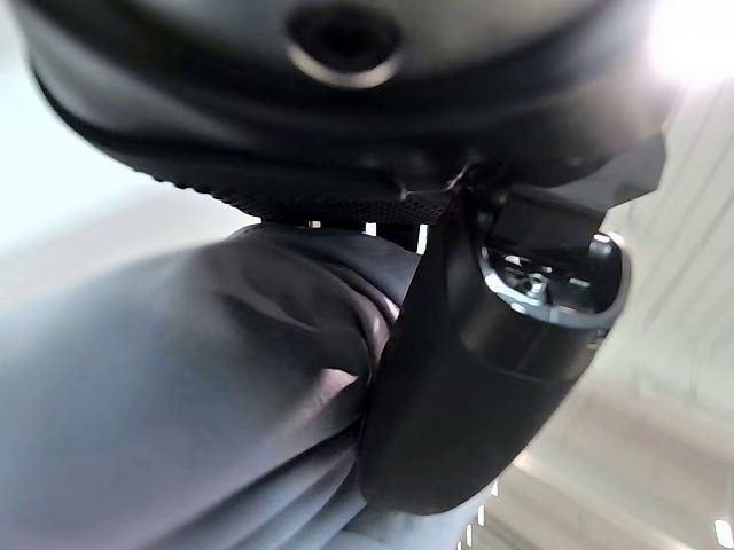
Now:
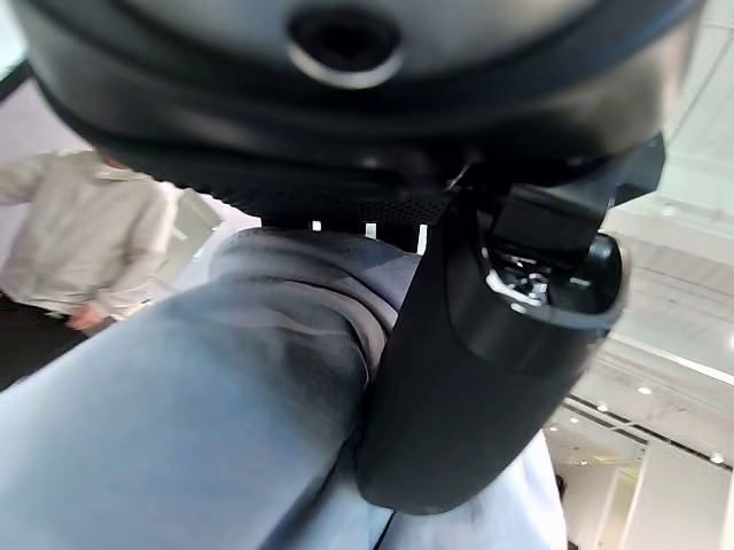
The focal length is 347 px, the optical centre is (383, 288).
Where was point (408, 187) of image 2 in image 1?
on the gripper
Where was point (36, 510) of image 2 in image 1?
out of view
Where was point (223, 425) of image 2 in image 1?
out of view
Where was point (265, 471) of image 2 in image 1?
out of view
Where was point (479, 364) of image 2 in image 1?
on the gripper
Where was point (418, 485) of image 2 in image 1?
on the gripper
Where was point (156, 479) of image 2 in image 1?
out of view
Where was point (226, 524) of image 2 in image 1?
out of view
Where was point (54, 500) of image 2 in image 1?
out of view
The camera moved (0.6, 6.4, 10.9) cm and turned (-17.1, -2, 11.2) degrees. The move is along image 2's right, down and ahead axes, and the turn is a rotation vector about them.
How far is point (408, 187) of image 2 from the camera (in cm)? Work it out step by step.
Same point in image 1: it moves with the camera, so can't triangulate
Estimated depth ≈ 7.0 cm
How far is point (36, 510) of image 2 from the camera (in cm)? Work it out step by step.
Same point in image 1: out of view, so can't triangulate
Estimated depth ≈ 6.6 cm
